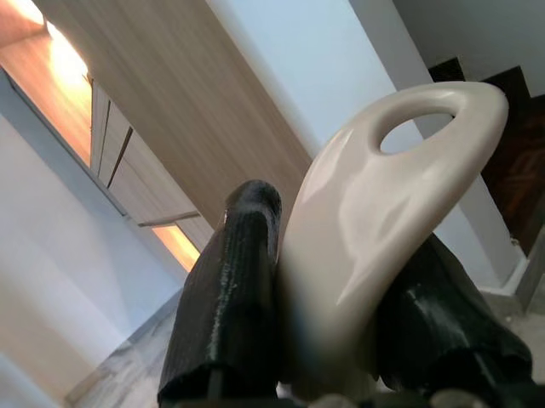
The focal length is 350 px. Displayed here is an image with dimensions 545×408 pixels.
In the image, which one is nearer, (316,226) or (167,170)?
(316,226)

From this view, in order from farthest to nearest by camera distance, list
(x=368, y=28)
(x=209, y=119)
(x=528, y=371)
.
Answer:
1. (x=209, y=119)
2. (x=368, y=28)
3. (x=528, y=371)

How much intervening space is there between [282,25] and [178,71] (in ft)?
1.074

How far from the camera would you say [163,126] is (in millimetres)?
978

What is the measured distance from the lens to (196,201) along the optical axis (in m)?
0.994

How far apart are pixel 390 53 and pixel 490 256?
0.598 m

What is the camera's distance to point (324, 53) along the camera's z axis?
0.887 metres

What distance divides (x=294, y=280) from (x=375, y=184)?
0.023 metres

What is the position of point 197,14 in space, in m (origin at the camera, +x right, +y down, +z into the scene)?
(-0.227, -0.558, 1.040)

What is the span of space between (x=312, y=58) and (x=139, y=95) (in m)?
0.486

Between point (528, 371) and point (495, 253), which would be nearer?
point (528, 371)

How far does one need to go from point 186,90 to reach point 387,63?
56.4 cm

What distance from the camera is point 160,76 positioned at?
98.3 cm

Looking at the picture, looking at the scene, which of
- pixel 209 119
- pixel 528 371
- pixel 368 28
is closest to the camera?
pixel 528 371

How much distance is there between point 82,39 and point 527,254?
1.378 metres

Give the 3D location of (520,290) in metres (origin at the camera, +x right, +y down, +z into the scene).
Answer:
(0.699, 0.258, 0.962)

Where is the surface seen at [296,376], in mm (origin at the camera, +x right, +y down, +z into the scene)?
(4, 31, 60)

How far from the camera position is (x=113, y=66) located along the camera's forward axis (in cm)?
93.0

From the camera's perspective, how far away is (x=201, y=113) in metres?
1.027

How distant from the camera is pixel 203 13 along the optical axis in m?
1.051

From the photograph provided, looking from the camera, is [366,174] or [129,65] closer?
[366,174]

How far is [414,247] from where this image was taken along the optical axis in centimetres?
5.5

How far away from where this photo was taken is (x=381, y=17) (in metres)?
0.822
